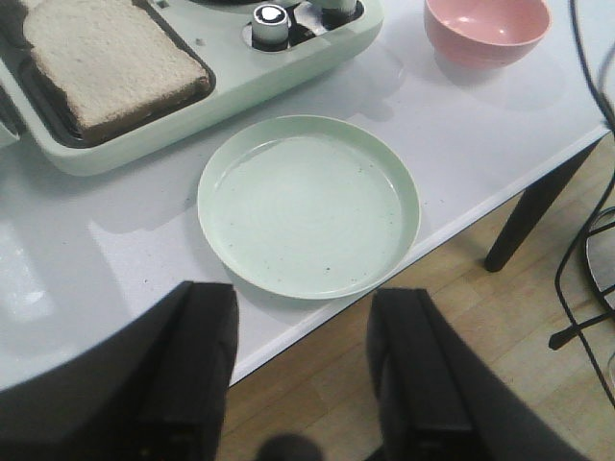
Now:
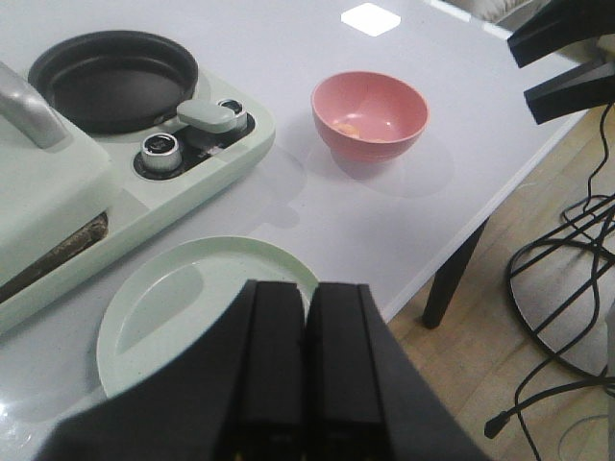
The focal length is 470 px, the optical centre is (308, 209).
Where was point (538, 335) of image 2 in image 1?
[605, 297]
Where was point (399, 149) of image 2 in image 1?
[509, 57]
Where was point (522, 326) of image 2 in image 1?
[589, 285]
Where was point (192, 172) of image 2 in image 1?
[298, 48]
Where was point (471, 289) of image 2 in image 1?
[542, 241]
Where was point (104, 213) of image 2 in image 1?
[215, 72]
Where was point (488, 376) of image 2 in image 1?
[543, 326]
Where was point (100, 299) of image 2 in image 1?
[201, 156]
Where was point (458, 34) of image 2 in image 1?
out of view
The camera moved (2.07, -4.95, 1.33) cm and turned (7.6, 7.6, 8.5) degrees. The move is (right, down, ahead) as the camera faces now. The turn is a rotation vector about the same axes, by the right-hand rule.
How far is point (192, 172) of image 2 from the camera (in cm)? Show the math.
Same point in image 1: (298, 48)
Lens distortion: small
Corrected for the turn = (298, 48) rotated by (-7.6, -7.6, -8.5) degrees = (218, 121)
Shift in y = 121 − 172 = -51 px
Pixels from centre = 121 − 209 = -88 px
Depth = (focal length × move down − pixels from centre × move ahead) ÷ shift = (470 × (-4.95) − (-88) × 1.33) ÷ (-51) = (-2326.5 − (-117.04)) ÷ (-51) = -2209.46 ÷ (-51) = 43.3 cm
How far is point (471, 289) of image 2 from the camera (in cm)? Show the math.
Same point in image 1: (542, 241)
Lens distortion: small
Corrected for the turn = (542, 241) rotated by (-7.6, -7.6, -8.5) degrees = (478, 272)
Shift in y = 272 − 289 = -17 px
Pixels from centre = 272 − 209 = 63 px
Depth = (focal length × move down − pixels from centre × move ahead) ÷ shift = (470 × (-4.95) − 63 × 1.33) ÷ (-17) = (-2326.5 − 83.79) ÷ (-17) = -2410.29 ÷ (-17) = 141.8 cm
